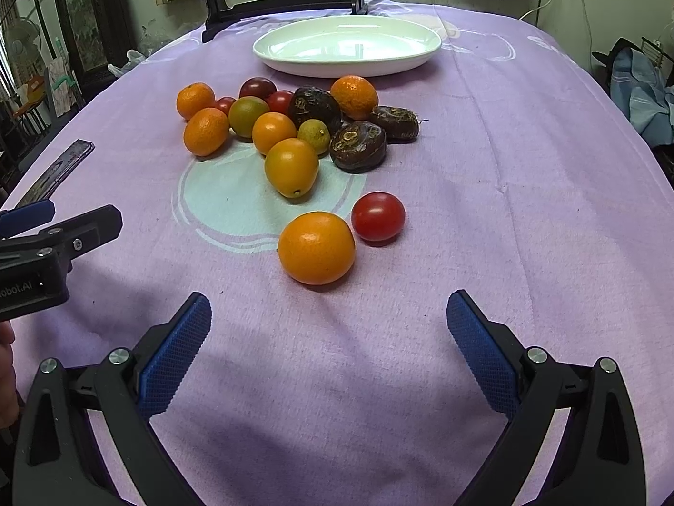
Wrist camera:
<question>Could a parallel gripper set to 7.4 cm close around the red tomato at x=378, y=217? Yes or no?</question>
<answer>yes</answer>
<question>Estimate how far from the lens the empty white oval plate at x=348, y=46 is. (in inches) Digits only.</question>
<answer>15.1</answer>
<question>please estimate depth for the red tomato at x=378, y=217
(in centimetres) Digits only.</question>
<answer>15.9</answer>
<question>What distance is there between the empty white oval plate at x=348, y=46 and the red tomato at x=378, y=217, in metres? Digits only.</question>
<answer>0.331</answer>
